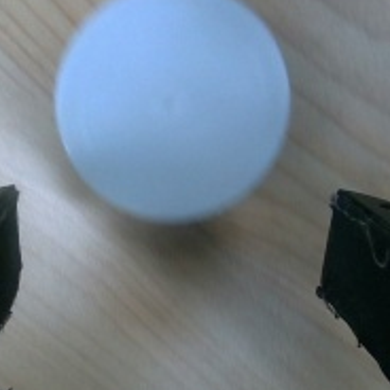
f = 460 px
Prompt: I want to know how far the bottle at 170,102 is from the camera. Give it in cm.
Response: About 7.8 centimeters.

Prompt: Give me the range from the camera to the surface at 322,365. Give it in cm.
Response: Roughly 15.5 centimeters from the viewpoint.

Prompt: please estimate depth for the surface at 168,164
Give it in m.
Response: 0.081 meters, roughly.

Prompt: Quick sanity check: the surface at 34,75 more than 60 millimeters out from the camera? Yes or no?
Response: Yes.

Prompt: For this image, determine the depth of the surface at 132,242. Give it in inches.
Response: Around 5.5 inches.

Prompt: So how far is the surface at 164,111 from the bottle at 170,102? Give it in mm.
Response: Just about 2 millimeters.

